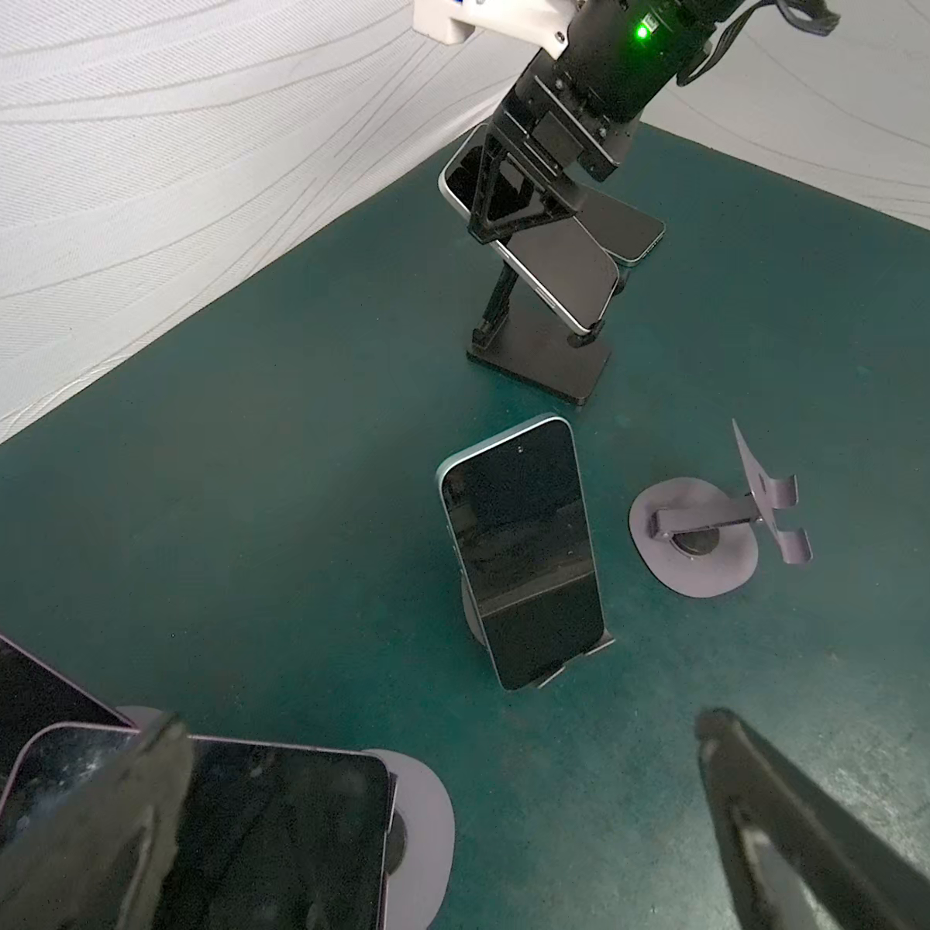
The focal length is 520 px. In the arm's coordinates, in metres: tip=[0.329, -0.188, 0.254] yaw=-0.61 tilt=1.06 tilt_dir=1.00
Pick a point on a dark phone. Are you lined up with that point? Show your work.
Dark phone: pixel (521, 556)
Going straight down, the gripper lands at: (464, 800)
Offset right in the image ≈ 0.035 m
Offset up in the image ≈ 0.095 m
Image right, in the arm's axes = (cos(yaw), sin(yaw)) = (cos(-0.61), sin(-0.61)) = (0.820, -0.573)
Image up, in the arm's axes = (-sin(yaw), cos(yaw)) = (0.573, 0.820)
Move = offset right × image right + offset up × image up = 0.035 × (0.820, -0.573) + 0.095 × (0.573, 0.820) = (0.083, 0.058) m
New position = tip + move = (0.329, -0.188) + (0.083, 0.058) = (0.412, -0.130) m
Length of the move = √(0.083² + 0.058²) = 0.101 m
Lined up (within 0.02 m)? 0.101 ≥ 0.02, so no
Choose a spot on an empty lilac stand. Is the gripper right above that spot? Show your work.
Empty lilac stand: pixel (705, 532)
Going straight down, the gripper lands at: (464, 800)
Offset right in the image ≈ 0.174 m
Offset up in the image ≈ 0.145 m
Image right, in the arm's axes = (cos(yaw), sin(yaw)) = (cos(-0.61), sin(-0.61)) = (0.820, -0.573)
Image up, in the arm's axes = (-sin(yaw), cos(yaw)) = (0.573, 0.820)
Move = offset right × image right + offset up × image up = 0.174 × (0.820, -0.573) + 0.145 × (0.573, 0.820) = (0.226, 0.019) m
New position = tip + move = (0.329, -0.188) + (0.226, 0.019) = (0.555, -0.169) m
Length of the move = √(0.226² + 0.019²) = 0.227 m
Lined up (within 0.02 m)? 0.227 ≥ 0.02, so no
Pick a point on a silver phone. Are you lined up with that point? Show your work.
Silver phone: pixel (564, 277)
Going straight down, the gripper lands at: (464, 800)
Offset right in the image ≈ 0.085 m
Offset up in the image ≈ 0.294 m
Image right, in the arm's axes = (cos(yaw), sin(yaw)) = (cos(-0.61), sin(-0.61)) = (0.820, -0.573)
Image up, in the arm's axes = (-sin(yaw), cos(yaw)) = (0.573, 0.820)
Move = offset right × image right + offset up × image up = 0.085 × (0.820, -0.573) + 0.294 × (0.573, 0.820) = (0.238, 0.192) m
New position = tip + move = (0.329, -0.188) + (0.238, 0.192) = (0.567, 0.004) m
Length of the move = √(0.238² + 0.192²) = 0.306 m
Lined up (within 0.02 m)? 0.306 ≥ 0.02, so no
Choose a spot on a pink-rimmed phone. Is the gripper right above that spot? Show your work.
Pink-rimmed phone: pixel (273, 829)
Going straight down, the gripper lands at: (464, 800)
Offset right in the image ≈ -0.075 m
Offset up in the image ≈ -0.012 m
Image right, in the arm's axes = (cos(yaw), sin(yaw)) = (cos(-0.61), sin(-0.61)) = (0.820, -0.573)
Image up, in the arm's axes = (-sin(yaw), cos(yaw)) = (0.573, 0.820)
Move = offset right × image right + offset up × image up = -0.075 × (0.820, -0.573) + (-0.012) × (0.573, 0.820) = (-0.068, 0.033) m
New position = tip + move = (0.329, -0.188) + (-0.068, 0.033) = (0.261, -0.155) m
Length of the move = √((-0.068)² + 0.033²) = 0.076 m
Lined up (within 0.02 m)? 0.076 ≥ 0.02, so no
